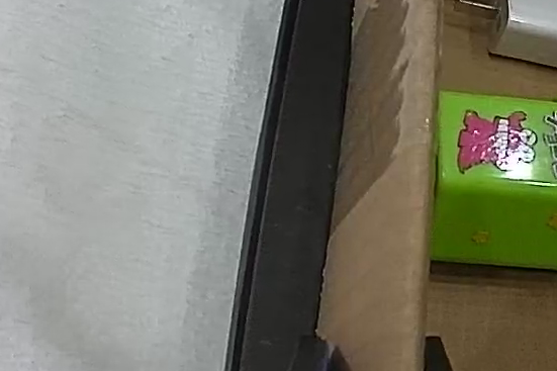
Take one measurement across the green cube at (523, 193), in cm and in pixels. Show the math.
Physical span: about 4.3 cm
Endpoints: (520, 266), (529, 99)
Apparent span = sqrt((529 - 520)^2 + (266 - 99)^2) = 167 px
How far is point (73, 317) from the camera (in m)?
0.19
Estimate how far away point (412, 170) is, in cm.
12.7
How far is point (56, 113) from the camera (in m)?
0.21
